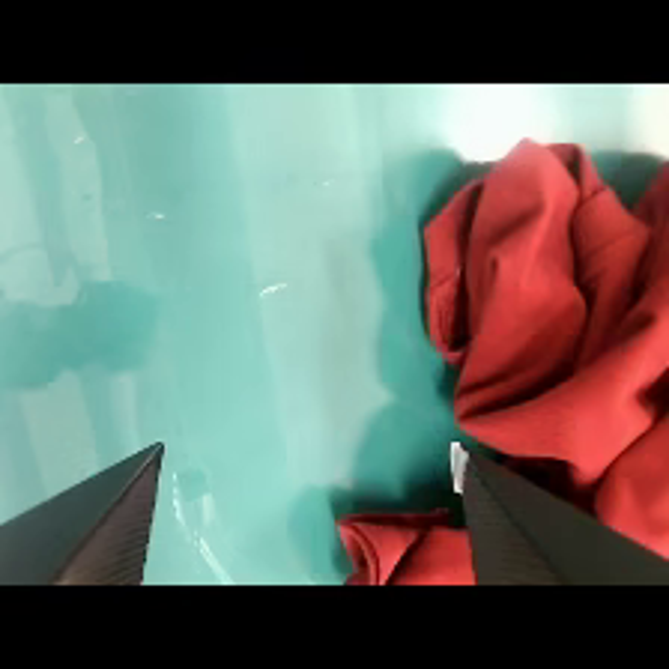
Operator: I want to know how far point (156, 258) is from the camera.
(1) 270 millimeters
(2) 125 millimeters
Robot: (1) 270 millimeters
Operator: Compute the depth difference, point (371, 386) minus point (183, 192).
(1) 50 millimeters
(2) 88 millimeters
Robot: (1) 50 millimeters
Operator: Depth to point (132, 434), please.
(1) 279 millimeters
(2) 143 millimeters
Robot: (1) 279 millimeters
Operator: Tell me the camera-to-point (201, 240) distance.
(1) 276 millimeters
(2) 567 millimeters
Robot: (1) 276 millimeters
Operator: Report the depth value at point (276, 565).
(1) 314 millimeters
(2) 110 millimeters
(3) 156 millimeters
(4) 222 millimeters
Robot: (1) 314 millimeters
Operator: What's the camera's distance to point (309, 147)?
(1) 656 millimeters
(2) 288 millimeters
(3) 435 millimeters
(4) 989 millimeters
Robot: (2) 288 millimeters
